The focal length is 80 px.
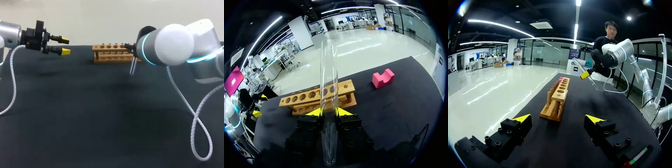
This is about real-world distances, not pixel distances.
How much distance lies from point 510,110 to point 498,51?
22.751ft

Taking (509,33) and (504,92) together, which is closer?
(504,92)

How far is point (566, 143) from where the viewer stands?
0.158 meters

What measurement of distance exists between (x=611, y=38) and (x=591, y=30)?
3125 millimetres

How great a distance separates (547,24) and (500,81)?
10.370ft

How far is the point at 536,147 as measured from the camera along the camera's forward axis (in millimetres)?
135

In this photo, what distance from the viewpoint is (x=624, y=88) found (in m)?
2.459

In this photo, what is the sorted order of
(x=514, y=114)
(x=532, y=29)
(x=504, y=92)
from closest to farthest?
(x=514, y=114) → (x=504, y=92) → (x=532, y=29)

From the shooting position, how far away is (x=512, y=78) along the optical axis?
2.939 m

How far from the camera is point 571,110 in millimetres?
303

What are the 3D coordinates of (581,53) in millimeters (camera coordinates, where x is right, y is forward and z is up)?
(1564, 5195, 2194)

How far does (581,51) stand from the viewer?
16.941 ft

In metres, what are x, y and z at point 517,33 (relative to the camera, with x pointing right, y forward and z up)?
(-2.834, 3.875, 3.406)

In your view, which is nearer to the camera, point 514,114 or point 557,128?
point 557,128

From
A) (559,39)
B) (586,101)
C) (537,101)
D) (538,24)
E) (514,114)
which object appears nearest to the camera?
(537,101)

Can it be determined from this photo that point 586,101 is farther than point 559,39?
No

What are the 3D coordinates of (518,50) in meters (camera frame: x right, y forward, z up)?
(-3.145, 5.004, 2.568)

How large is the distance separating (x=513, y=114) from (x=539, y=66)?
424.2 cm

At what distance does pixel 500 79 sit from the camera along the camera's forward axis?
2.713 m

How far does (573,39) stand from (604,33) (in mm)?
2277

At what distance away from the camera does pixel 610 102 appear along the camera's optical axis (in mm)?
395

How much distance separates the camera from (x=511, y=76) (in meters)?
3.164

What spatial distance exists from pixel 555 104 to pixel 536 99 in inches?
5.27
